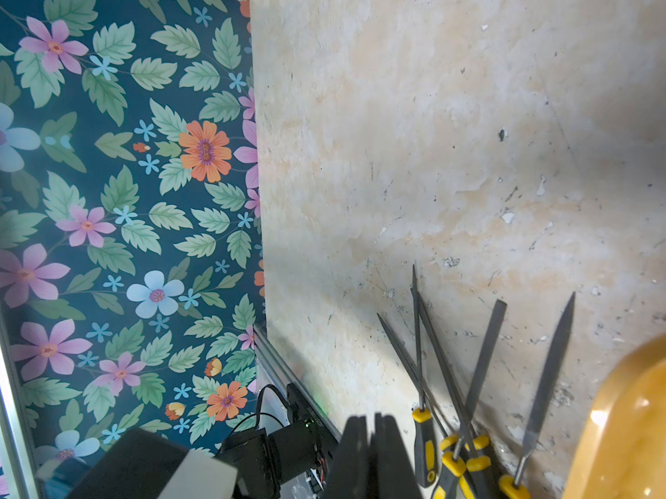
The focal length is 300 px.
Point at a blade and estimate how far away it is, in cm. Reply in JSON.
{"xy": [564, 329], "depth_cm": 16.9}
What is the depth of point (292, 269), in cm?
47.0
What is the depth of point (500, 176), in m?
0.189
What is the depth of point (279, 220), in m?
0.492
